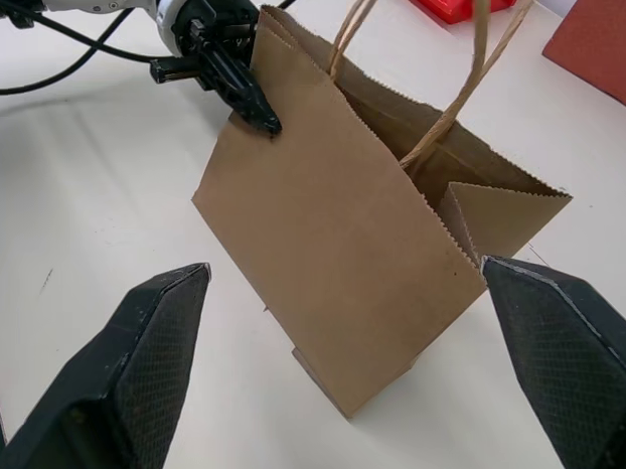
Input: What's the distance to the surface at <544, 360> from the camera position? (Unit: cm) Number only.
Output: 7.6
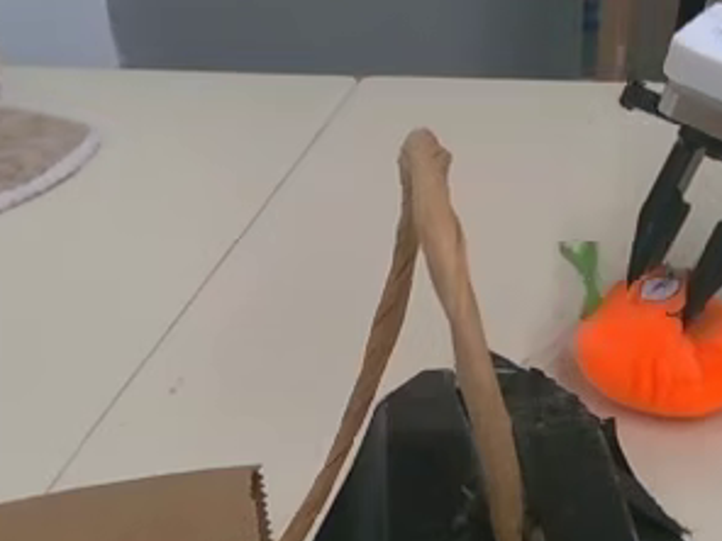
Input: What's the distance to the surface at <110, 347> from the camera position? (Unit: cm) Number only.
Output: 47.9
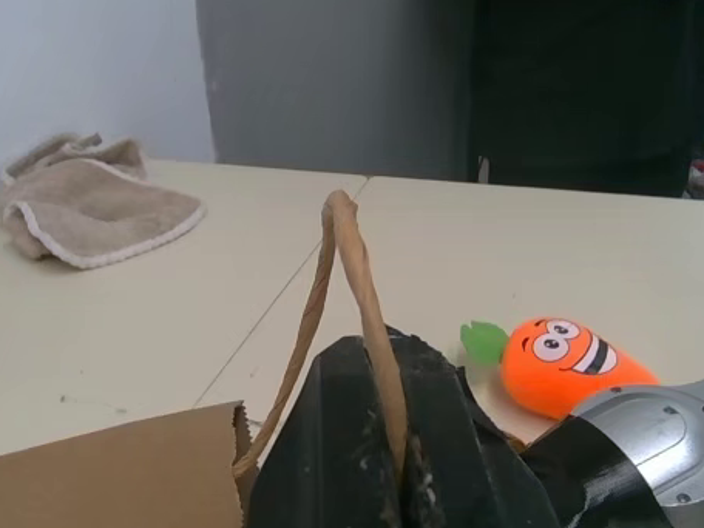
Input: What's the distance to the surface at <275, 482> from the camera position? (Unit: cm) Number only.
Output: 6.1
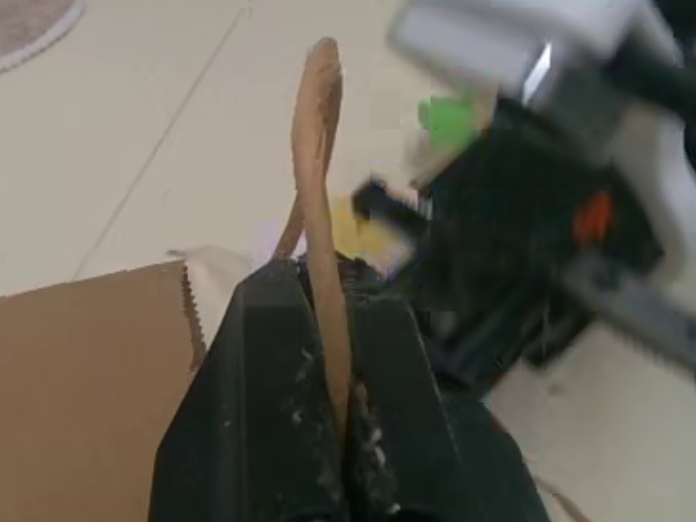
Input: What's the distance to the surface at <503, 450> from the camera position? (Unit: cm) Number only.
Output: 6.6
